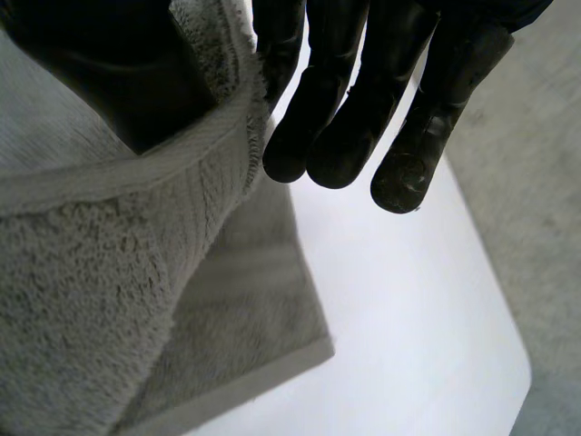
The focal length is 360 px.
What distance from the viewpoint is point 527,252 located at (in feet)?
1.914

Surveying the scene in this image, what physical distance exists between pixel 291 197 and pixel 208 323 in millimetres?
144

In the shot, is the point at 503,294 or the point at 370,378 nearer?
the point at 370,378

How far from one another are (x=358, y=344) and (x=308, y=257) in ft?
0.321

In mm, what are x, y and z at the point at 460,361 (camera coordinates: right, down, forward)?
(223, 188, 456)

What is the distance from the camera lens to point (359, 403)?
0.318 meters

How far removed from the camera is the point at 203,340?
0.244 m

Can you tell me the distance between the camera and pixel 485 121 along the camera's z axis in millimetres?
595

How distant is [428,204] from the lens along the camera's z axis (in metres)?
0.534

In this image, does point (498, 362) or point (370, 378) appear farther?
point (498, 362)

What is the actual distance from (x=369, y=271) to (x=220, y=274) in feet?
0.593

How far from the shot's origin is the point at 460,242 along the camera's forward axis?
569 mm

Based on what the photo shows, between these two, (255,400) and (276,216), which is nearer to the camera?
(255,400)

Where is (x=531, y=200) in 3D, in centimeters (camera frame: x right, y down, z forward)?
(39.0, -2.3, 56.7)

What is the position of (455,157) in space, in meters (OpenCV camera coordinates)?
(0.301, -0.103, 0.638)

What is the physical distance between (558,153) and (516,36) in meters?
0.191

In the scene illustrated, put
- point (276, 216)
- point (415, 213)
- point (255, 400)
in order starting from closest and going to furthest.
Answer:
point (255, 400)
point (276, 216)
point (415, 213)

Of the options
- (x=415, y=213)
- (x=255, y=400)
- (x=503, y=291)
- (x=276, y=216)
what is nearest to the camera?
(x=255, y=400)

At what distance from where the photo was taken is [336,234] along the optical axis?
36.7 cm

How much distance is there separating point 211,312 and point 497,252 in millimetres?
553

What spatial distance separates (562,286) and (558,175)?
175 mm

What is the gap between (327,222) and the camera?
36.3 cm

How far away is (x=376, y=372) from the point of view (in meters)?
0.345
